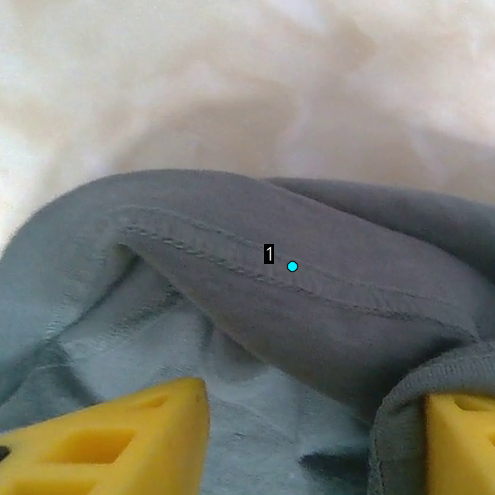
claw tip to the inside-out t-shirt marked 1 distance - 2.9 centimeters
